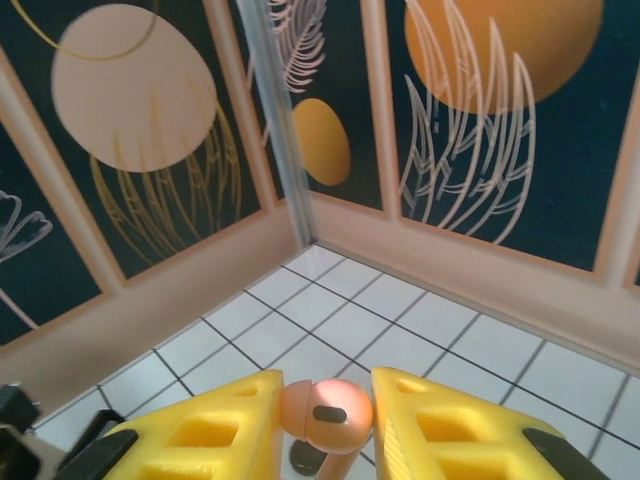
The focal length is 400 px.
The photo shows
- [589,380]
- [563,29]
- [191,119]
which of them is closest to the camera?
[563,29]

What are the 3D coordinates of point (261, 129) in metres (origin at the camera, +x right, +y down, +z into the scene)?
(-0.120, -0.236, 0.812)

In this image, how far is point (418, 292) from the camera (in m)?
0.707

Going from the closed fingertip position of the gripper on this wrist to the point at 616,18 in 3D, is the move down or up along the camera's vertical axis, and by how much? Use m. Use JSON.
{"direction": "up", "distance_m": 0.252}

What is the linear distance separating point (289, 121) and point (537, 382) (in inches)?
24.98

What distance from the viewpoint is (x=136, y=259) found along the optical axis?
711 mm

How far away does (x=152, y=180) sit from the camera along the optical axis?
694 millimetres

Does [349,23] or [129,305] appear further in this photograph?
[129,305]

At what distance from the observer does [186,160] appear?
28.60 inches

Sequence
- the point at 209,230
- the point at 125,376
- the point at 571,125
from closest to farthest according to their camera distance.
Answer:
the point at 571,125 < the point at 125,376 < the point at 209,230

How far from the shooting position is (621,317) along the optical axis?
1.661ft

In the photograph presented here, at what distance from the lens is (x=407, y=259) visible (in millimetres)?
761

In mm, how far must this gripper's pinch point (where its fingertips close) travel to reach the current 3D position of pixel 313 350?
557

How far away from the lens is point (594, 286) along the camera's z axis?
0.514 meters

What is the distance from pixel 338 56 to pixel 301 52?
0.093 meters

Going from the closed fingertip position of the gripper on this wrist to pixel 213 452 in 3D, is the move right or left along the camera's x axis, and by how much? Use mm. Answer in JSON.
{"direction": "left", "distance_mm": 18}

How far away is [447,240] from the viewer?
0.664m

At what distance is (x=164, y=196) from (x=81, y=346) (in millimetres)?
298

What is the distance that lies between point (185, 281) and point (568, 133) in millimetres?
677

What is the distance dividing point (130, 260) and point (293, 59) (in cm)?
47.3

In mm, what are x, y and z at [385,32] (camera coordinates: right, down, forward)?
(95, -305, 565)

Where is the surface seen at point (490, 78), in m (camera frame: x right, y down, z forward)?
(0.213, -0.206, 0.488)

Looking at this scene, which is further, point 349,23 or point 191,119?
point 191,119

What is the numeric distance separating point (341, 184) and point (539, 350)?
45.4cm

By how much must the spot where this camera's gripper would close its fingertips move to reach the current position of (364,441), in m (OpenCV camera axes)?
(0.008, 0.008, -0.008)

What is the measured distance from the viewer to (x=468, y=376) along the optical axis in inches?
21.27

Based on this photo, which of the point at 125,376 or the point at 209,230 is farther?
the point at 209,230
